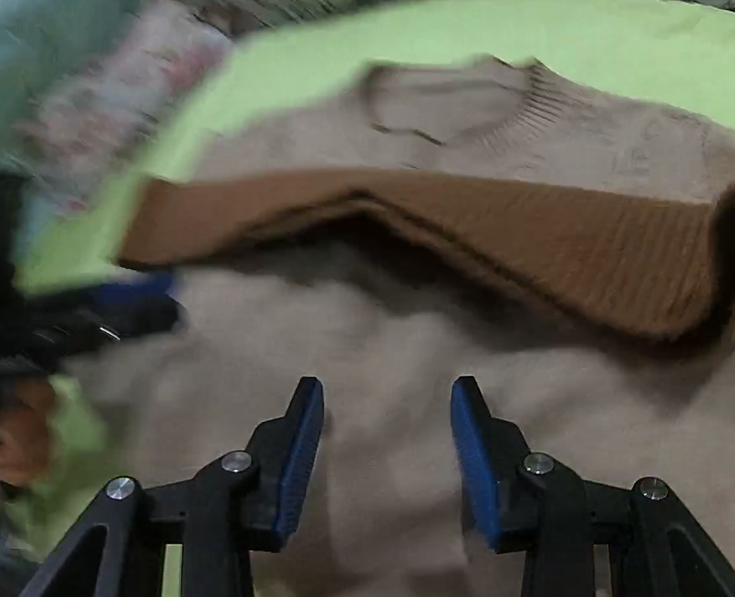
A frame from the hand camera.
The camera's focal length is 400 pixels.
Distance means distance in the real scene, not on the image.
The estimated distance from point (394, 55) to point (523, 470) is 352 millimeters.
In camera coordinates, point (285, 488) has a depth of 75 millimeters.
Taking depth into account, point (468, 83) and point (401, 503) are 250 millimeters apart.
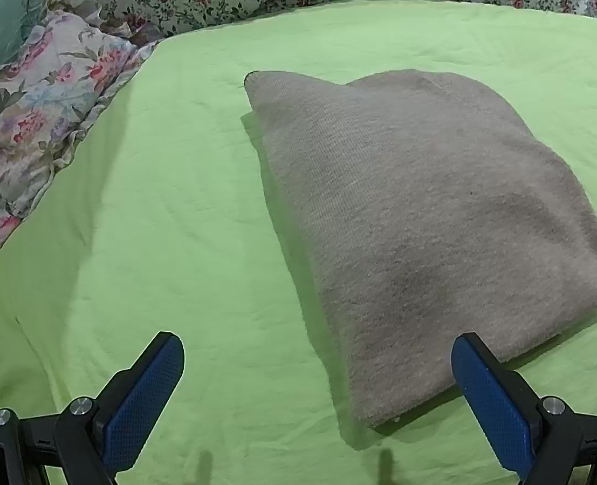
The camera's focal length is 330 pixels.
The estimated distance from point (98, 123) to point (280, 82) is 323 millimeters.
In camera coordinates, point (216, 172) has a depth of 326 millimeters.
Taking depth into account, point (549, 175) and point (212, 170) are 310 millimeters apart.
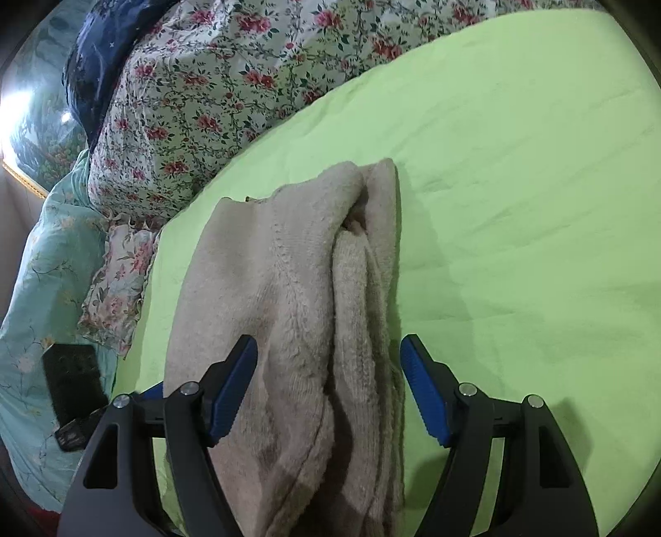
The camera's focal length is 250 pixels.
The estimated distance from point (313, 138) to point (207, 167) is 300 millimeters.
In camera coordinates, point (207, 167) has a depth of 476 millimeters.
Taking depth into account, point (464, 111) and point (520, 156) are 75 millimeters apart.
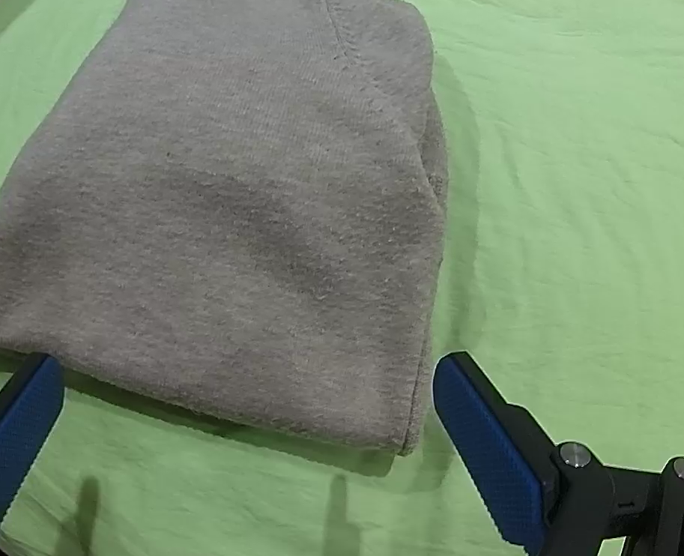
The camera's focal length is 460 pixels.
The estimated distance from point (359, 204) to point (506, 151) is 126 millimeters.
In camera coordinates, point (294, 432) has a depth of 180 millimeters.
Taking depth into account, point (571, 81) and point (294, 432) are 299 millimeters apart.
